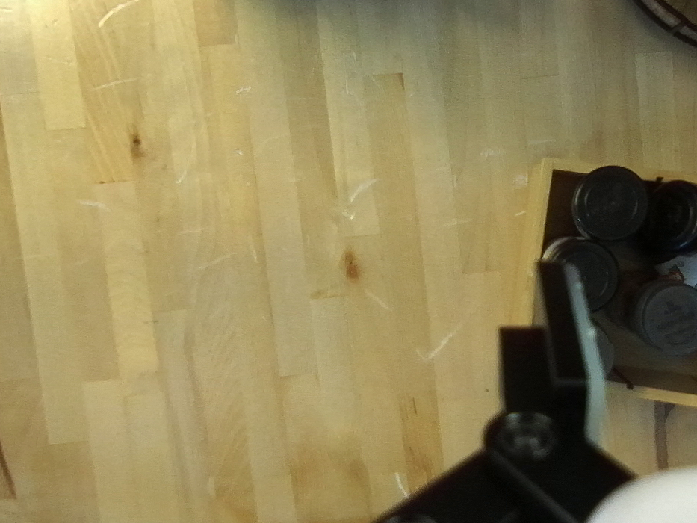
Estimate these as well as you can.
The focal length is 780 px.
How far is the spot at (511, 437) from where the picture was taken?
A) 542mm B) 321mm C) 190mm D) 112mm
D
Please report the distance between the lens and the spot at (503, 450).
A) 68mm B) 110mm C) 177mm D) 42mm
B
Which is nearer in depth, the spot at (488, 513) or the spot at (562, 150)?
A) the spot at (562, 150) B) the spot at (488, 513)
B
